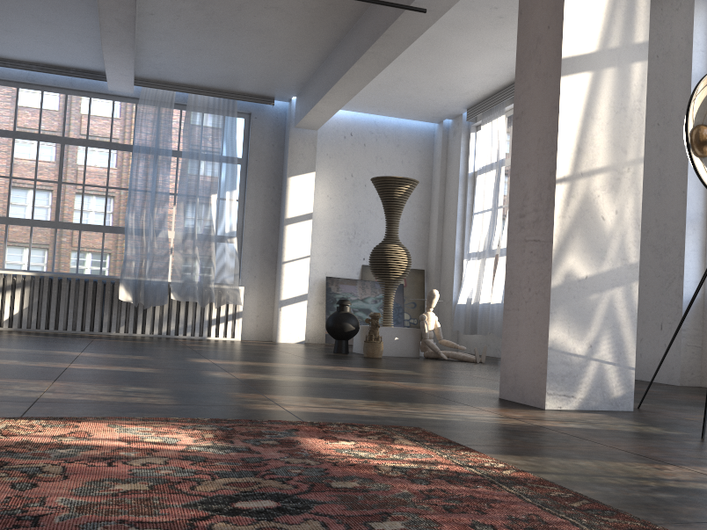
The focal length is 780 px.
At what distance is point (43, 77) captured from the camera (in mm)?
12135

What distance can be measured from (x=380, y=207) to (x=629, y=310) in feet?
30.1

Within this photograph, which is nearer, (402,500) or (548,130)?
(402,500)

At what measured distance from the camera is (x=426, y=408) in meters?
4.07

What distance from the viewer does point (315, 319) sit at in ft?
43.0

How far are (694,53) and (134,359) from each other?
580 centimetres

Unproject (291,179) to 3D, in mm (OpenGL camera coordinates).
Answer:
(-1004, 1384, -12738)

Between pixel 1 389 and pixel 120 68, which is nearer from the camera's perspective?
pixel 1 389

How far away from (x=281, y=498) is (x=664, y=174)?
666 centimetres

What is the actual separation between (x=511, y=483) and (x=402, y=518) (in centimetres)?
58

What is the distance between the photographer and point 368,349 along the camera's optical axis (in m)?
9.16

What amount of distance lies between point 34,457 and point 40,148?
1086cm

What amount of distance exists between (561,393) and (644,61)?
2041 mm

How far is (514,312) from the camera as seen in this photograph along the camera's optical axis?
188 inches

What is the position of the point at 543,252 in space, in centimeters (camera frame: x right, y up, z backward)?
(111, 7, -449)

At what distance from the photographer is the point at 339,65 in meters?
9.99

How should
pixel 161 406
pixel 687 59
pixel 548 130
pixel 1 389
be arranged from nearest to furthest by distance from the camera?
1. pixel 161 406
2. pixel 1 389
3. pixel 548 130
4. pixel 687 59

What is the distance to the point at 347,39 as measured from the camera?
31.8 ft

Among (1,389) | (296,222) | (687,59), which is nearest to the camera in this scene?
(1,389)

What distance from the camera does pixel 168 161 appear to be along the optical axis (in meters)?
12.4

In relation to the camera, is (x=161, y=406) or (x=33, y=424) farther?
(x=161, y=406)

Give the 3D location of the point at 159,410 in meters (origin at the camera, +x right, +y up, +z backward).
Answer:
(-0.84, -0.64, -3.41)

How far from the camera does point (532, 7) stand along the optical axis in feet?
16.0
